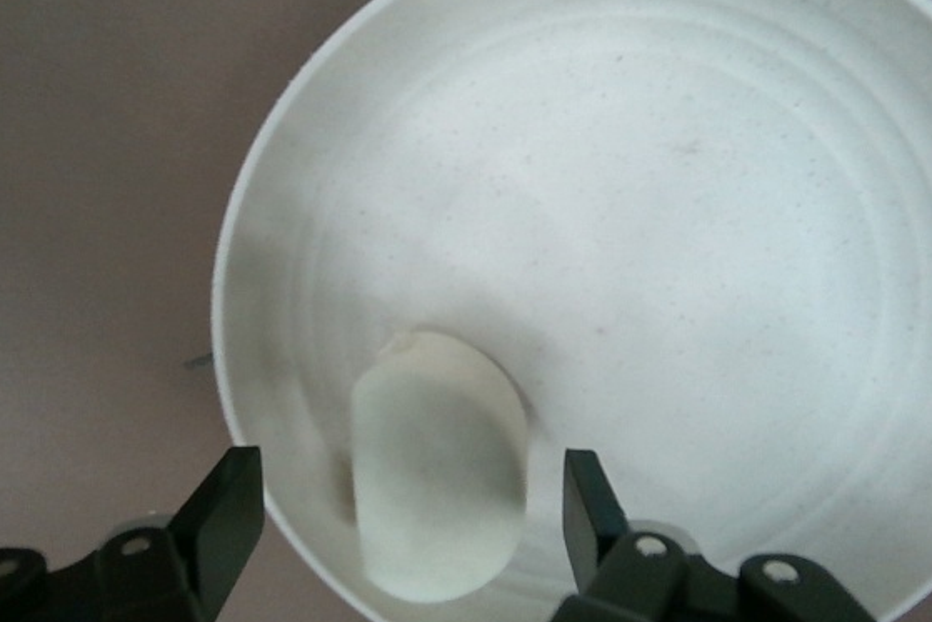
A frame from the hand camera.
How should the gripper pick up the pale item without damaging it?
Close the jaws gently on its two long sides and stop as soon as it is held, since it may be soft.
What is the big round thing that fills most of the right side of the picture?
It is a white plate or shallow dish with a raised rim.
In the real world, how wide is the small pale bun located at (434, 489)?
4.5 centimeters
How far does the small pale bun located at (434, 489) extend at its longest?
6.9 centimeters
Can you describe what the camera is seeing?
The camera looks down at a round white dish on a plain brownish surface. A smooth, off-white, rounded item that looks like a bun lies inside it near the lower left edge. Two black gripper fingers reach in from the bottom, one on each side of that item.
